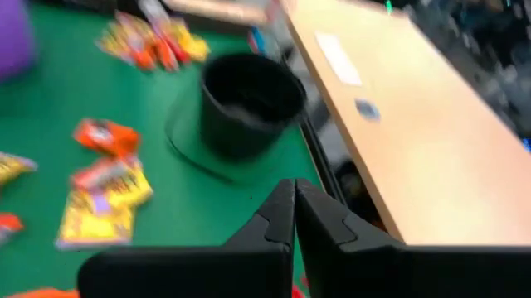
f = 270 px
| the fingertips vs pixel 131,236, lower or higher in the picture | higher |
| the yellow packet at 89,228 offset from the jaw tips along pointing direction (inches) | 7.2 |
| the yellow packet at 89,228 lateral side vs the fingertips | left |
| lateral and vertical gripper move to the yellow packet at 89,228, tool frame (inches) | left 9.2 / down 6.3 |
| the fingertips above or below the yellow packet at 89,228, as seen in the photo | above |
